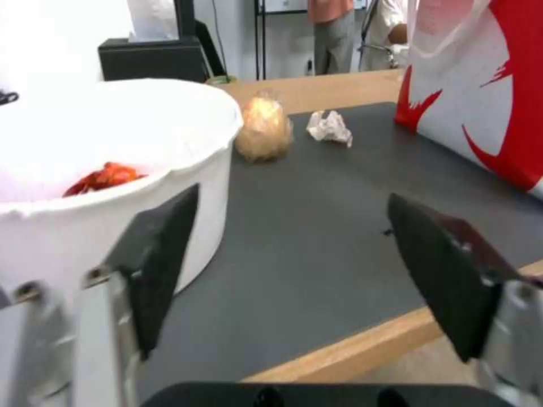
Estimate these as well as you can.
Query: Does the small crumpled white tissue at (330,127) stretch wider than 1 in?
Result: Yep
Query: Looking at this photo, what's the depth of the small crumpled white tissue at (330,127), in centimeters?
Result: 43
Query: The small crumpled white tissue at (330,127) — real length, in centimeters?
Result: 7
